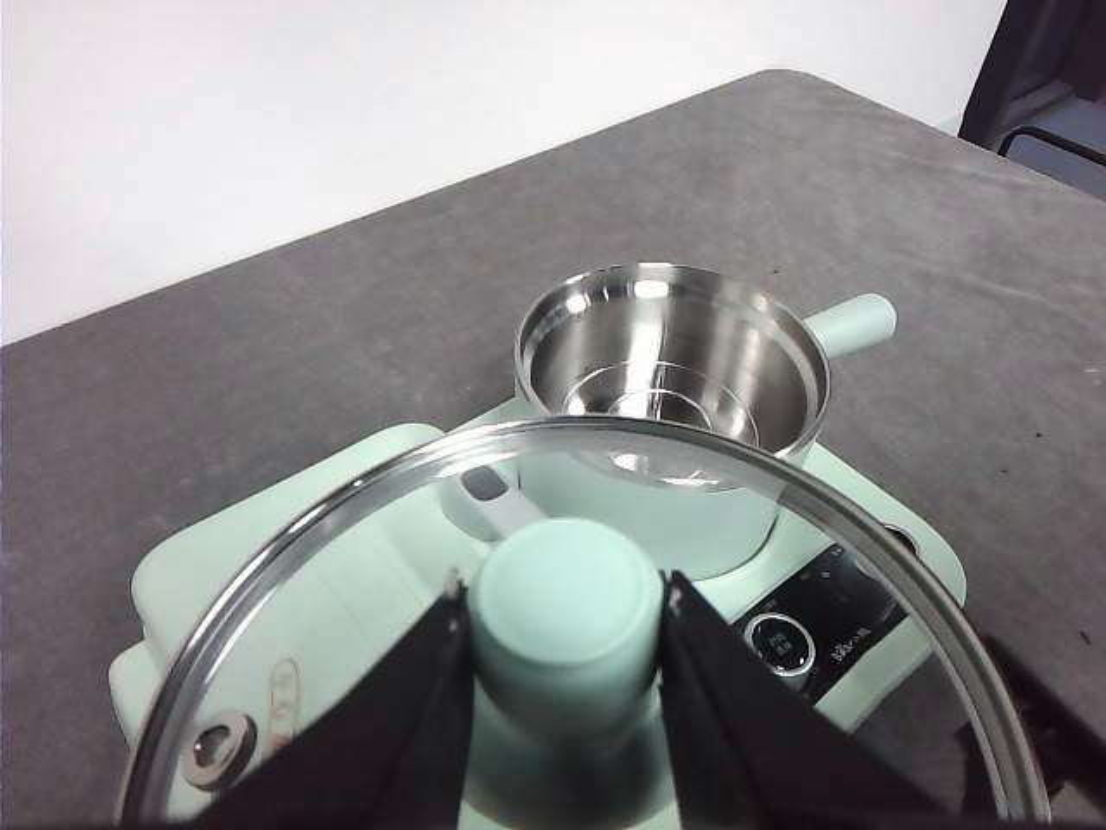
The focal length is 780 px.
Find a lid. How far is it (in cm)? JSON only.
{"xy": [540, 540], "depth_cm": 12.1}
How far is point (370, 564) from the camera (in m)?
0.36
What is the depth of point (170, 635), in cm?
33.4
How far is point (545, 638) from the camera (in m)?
0.11
